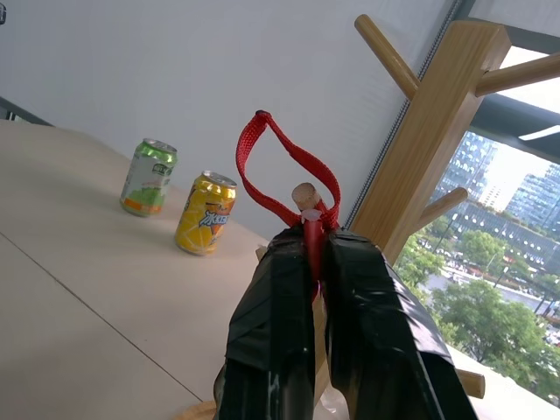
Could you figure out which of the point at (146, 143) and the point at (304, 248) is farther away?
The point at (146, 143)
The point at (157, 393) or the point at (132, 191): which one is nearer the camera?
The point at (157, 393)
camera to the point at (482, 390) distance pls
0.145 m
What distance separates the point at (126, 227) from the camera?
0.456 m
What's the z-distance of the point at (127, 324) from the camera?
0.292 m
